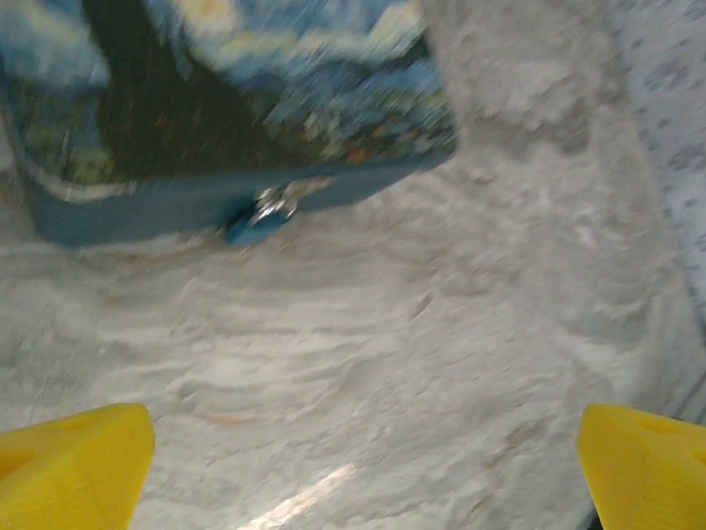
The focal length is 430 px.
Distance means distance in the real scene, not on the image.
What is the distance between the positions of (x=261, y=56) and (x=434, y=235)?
17.5 cm

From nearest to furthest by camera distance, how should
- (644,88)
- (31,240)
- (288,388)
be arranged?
(31,240), (288,388), (644,88)

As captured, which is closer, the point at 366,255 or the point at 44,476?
the point at 44,476

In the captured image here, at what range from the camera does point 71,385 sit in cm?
16.2

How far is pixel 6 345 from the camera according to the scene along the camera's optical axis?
0.154 meters

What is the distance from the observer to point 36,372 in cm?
15.7

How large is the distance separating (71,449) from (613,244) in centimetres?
50.1

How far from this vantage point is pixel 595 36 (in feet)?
1.771

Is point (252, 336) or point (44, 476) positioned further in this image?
point (252, 336)

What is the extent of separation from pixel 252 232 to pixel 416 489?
171 millimetres

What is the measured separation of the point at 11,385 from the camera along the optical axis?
0.500 ft

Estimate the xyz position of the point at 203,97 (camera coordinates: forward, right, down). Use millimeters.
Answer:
(136, -49, -53)

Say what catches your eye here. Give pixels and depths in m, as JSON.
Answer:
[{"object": "box", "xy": [221, 99], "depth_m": 0.139}]

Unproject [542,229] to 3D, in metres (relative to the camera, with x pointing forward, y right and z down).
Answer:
(0.377, 0.161, -0.032)

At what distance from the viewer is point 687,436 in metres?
0.074

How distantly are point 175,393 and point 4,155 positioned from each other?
11.4 cm

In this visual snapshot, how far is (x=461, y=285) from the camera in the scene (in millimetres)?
301

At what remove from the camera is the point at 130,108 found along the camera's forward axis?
12.2 centimetres
